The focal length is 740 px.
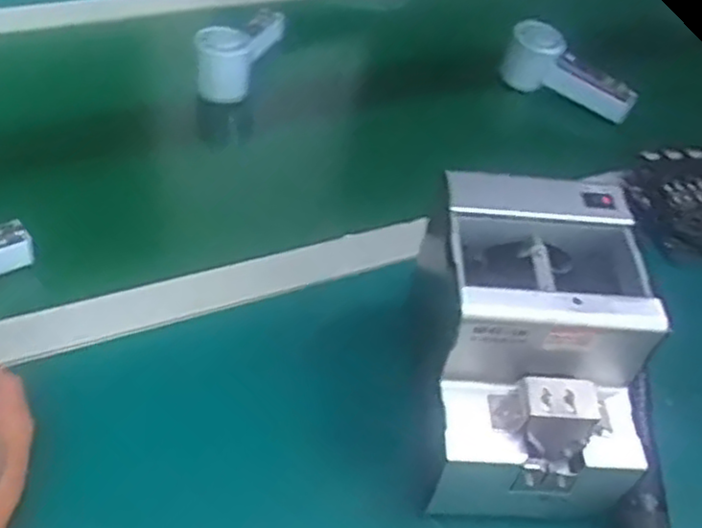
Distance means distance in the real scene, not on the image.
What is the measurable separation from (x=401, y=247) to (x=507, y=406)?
0.206 meters

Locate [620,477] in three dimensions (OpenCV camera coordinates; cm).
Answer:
(15.9, 12.6, 43.6)

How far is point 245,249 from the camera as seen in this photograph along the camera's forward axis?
4.423ft

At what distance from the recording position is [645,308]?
1.384 feet

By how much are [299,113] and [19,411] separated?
685 millimetres

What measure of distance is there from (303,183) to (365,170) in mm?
130

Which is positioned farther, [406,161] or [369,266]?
[406,161]

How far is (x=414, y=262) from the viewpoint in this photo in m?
0.607

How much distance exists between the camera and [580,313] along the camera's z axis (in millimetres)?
416

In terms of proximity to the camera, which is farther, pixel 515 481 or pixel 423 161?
pixel 423 161

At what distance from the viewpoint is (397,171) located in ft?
3.444

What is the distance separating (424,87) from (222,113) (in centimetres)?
24.1

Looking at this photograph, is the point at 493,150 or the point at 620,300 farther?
the point at 493,150

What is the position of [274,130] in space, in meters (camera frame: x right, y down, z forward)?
(-0.114, -0.200, 1.115)

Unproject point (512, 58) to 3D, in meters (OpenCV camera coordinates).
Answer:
(0.166, -0.212, 0.766)

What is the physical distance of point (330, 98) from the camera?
3.308 ft

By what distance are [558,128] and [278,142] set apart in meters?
0.485

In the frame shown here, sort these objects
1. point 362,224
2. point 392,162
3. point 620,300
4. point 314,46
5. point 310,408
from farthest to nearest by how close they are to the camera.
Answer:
point 362,224 > point 392,162 > point 314,46 > point 310,408 > point 620,300

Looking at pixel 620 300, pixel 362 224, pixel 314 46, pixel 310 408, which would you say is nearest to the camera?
pixel 620 300

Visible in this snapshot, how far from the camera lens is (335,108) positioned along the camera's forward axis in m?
1.019

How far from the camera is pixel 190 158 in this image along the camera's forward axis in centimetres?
121.3

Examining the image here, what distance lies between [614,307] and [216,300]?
1.058ft

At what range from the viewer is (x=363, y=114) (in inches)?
39.20
